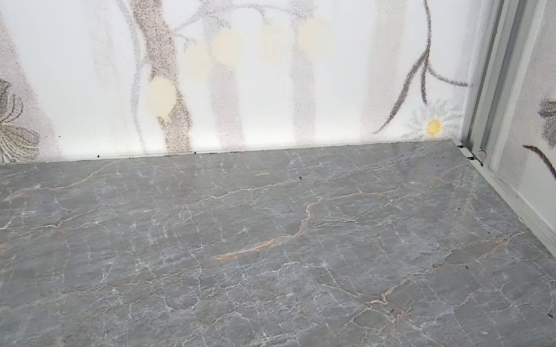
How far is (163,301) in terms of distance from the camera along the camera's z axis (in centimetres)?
28.1

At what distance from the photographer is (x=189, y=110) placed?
49.4 centimetres

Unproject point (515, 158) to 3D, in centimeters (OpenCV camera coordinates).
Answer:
(26.8, -1.4, 44.1)

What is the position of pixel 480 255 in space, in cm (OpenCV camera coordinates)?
(16.4, 6.2, 31.0)

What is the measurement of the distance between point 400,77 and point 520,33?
0.420 feet

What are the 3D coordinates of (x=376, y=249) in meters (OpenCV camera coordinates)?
(0.083, 0.060, 0.320)

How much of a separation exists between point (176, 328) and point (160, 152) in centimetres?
29.3

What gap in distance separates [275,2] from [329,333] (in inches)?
13.42

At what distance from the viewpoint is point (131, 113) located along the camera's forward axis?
1.614 feet

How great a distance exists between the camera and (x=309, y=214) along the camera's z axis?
0.363m

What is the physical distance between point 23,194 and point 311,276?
0.316 metres

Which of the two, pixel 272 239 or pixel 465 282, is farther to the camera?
pixel 272 239

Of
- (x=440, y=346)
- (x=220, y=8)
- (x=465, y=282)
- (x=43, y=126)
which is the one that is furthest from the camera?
(x=43, y=126)

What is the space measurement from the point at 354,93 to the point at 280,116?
9.6 cm

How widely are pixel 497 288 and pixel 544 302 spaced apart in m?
0.030

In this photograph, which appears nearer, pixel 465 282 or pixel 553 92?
pixel 465 282

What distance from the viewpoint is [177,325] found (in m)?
0.263

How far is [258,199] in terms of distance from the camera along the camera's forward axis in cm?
38.8

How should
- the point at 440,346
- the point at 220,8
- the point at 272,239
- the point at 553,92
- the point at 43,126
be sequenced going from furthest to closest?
the point at 43,126 → the point at 220,8 → the point at 553,92 → the point at 272,239 → the point at 440,346

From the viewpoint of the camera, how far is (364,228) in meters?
0.343

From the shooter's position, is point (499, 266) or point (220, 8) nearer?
point (499, 266)

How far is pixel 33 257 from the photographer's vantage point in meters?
0.326

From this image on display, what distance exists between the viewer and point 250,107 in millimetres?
497
